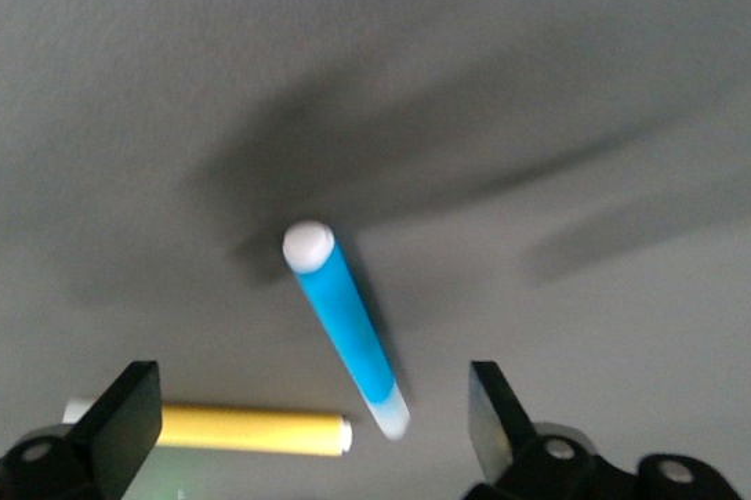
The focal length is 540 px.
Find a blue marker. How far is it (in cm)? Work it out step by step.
Position in the image: (343, 322)
Edge pixels: (330, 340), (371, 319)
Span in pixels = sqrt((371 - 330)^2 + (340 - 319)^2) = 46 px
True span: about 1.5 cm
Distance from the camera = focal length * true span / span in pixels = 540 * 1.5 / 46 = 17.6 cm
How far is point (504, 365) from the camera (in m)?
0.221
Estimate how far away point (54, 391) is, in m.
0.238
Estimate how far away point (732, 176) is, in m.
0.146
